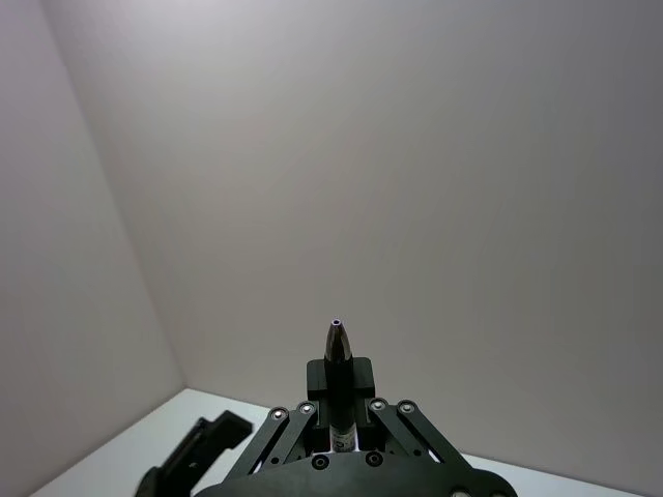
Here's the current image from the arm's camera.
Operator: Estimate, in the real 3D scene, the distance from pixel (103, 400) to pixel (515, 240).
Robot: ~0.730 meters
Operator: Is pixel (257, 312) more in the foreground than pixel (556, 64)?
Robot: No
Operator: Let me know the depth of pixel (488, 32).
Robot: ~0.359 meters
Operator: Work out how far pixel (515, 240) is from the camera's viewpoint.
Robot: ~0.416 meters
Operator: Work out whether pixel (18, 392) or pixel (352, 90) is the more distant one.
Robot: Pixel (18, 392)
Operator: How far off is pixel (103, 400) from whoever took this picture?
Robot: ~0.723 meters
